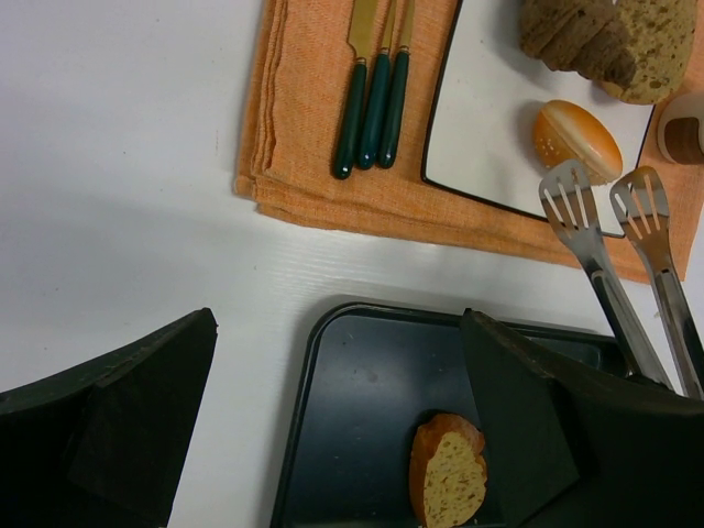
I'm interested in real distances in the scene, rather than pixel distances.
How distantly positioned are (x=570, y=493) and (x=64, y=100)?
0.321m

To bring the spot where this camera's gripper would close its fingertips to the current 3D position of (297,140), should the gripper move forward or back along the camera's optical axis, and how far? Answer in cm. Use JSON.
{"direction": "forward", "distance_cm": 13.9}

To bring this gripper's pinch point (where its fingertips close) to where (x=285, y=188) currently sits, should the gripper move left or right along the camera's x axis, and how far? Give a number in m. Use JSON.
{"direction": "left", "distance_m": 0.042}

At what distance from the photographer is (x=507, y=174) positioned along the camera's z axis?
1.149ft

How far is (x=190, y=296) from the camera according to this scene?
0.310m

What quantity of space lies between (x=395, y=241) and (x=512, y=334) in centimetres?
24.1

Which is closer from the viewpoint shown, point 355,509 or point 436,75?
point 436,75

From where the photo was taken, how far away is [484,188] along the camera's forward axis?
34.3 cm

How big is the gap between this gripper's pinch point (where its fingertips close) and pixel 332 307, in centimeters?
19.9

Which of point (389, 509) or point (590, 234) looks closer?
point (590, 234)

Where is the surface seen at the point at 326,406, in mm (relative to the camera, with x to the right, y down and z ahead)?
(-25, 119, 362)

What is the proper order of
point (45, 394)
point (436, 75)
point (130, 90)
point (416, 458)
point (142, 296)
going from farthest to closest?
point (416, 458)
point (436, 75)
point (142, 296)
point (130, 90)
point (45, 394)

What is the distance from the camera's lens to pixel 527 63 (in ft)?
1.122

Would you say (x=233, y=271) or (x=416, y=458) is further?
(x=416, y=458)

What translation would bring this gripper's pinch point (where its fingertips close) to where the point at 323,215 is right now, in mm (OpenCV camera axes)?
(-17, -55, 167)

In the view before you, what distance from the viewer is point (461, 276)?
38.0 cm

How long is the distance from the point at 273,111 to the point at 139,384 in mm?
212

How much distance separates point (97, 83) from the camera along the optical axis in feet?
0.876

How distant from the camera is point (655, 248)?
0.984 feet

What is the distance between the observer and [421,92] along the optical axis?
1.055ft

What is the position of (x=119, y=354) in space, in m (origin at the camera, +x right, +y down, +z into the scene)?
(-0.056, 0.021, 0.102)

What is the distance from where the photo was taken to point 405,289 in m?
0.365

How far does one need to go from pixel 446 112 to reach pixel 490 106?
42 mm

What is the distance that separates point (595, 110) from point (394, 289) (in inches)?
9.22

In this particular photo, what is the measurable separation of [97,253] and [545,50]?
0.341 metres

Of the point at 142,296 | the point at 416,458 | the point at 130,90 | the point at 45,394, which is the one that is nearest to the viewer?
the point at 45,394

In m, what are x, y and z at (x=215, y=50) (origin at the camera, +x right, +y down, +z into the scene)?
(-0.094, -0.142, 0.284)
